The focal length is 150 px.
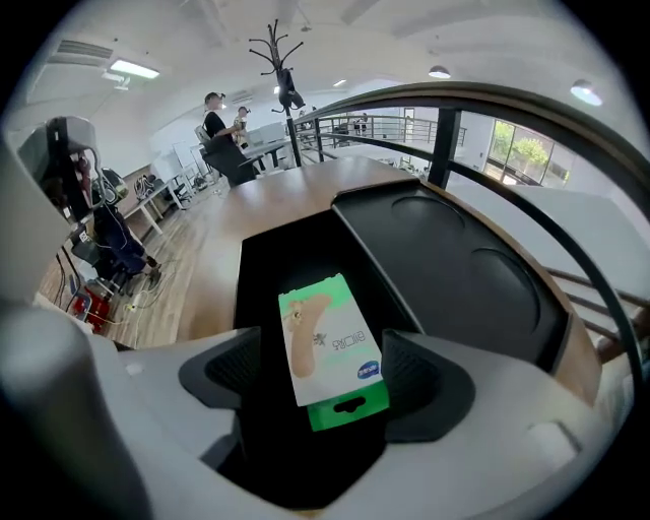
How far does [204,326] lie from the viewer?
16.9 centimetres

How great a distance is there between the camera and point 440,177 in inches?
15.01

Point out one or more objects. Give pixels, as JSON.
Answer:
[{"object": "package", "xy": [328, 341]}, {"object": "container", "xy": [263, 267]}]

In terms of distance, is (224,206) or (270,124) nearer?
(224,206)

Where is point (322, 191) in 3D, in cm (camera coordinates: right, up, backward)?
(0.0, 17.8, -38.9)

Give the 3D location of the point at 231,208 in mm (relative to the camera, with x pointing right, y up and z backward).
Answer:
(-281, 154, -423)

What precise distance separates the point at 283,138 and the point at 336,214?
2.523 metres

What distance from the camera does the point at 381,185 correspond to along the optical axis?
199mm

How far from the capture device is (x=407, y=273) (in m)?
0.106

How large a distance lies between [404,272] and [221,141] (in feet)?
6.801

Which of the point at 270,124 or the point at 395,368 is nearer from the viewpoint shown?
the point at 395,368

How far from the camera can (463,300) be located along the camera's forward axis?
82 mm

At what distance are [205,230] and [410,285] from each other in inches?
119.45

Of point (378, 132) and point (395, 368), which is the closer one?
point (395, 368)

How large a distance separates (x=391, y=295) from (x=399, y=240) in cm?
5.6

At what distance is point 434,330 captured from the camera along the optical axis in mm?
75

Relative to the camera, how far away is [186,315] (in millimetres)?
184

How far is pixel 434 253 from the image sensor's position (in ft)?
0.372
